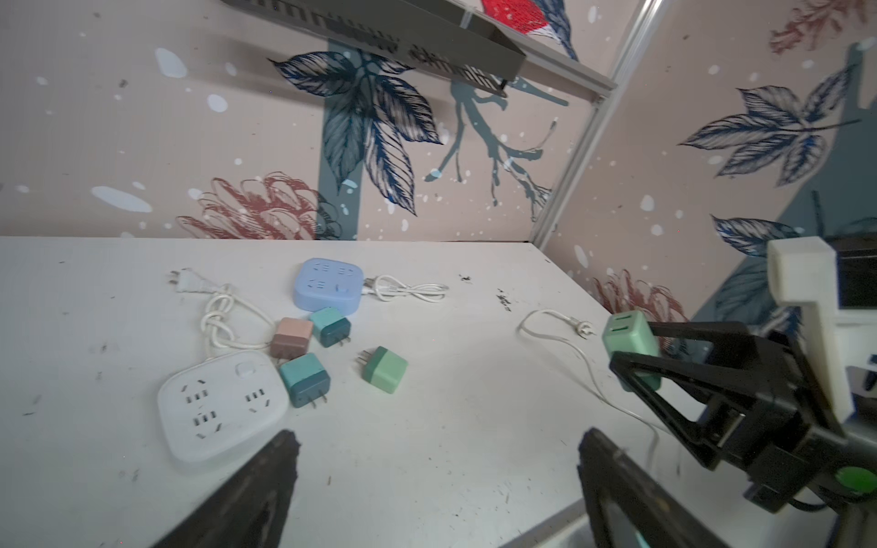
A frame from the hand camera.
**To spot the power strip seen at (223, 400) near the end of an edge-to-edge sweep of the photo, should the sweep begin at the right or left edge? Format: JSON**
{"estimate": "right"}

**Which direction, left or right, do you sweep the teal plug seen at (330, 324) to get it farther from the gripper, as the camera sees it? Format: JSON**
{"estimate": "left"}

